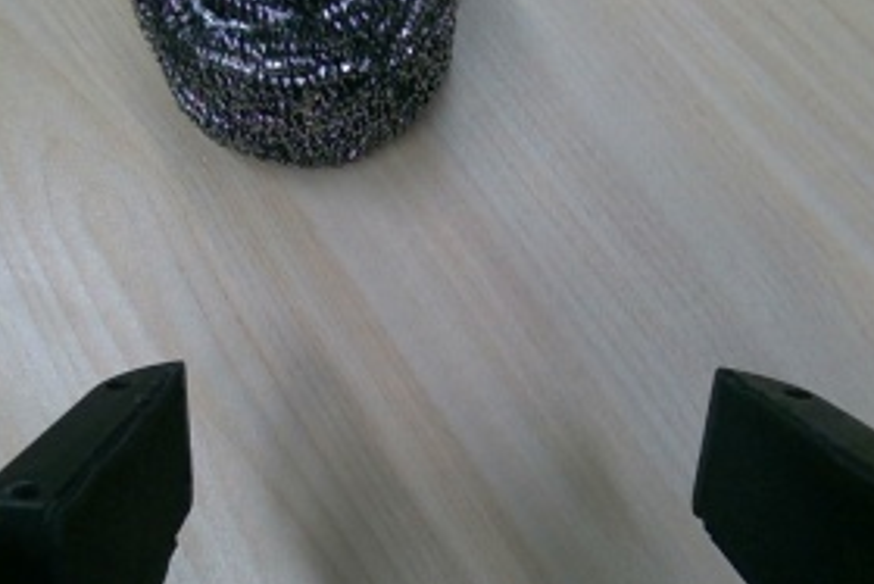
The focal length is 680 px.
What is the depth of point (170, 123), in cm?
14.4
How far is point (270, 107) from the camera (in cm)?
11.3
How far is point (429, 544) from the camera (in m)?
0.125
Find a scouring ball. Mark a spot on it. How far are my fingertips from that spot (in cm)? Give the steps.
Where the fingertips would meet: pixel (430, 388), depth: about 11.2 cm
Scouring ball: pixel (301, 51), depth: about 10.5 cm
Forward = object depth - fingertip depth = 10.5 - 11.2 = -0.7 cm
Right of the fingertips: about -2.1 cm
Down from the fingertips: about -5.3 cm
Straight-line distance = sqrt(forward^2 + right^2 + down^2) = sqrt((-0.7)^2 + (-2.1)^2 + (-5.3)^2) = 5.7 cm
